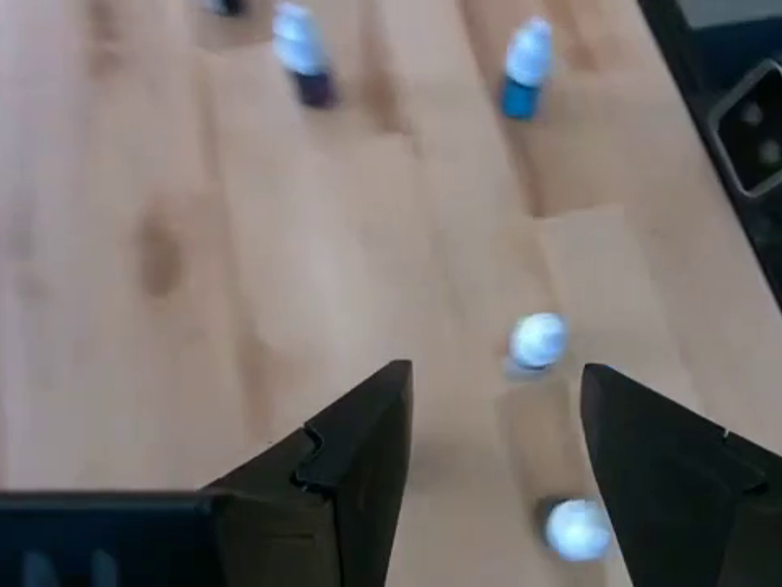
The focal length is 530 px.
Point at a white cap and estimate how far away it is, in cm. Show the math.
Location: (528, 56)
Endpoints: (508, 46), (551, 55)
Size in pixels = √((551 − 508)² + (55 − 46)²) = 44 px
Physical size ≈ 1.9 cm
Distance = focal length × physical size / size in pixels = 530 × 1.9 / 44 = 22.9 cm
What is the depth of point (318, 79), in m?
0.225
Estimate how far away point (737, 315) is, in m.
0.229
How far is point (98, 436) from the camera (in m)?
0.196
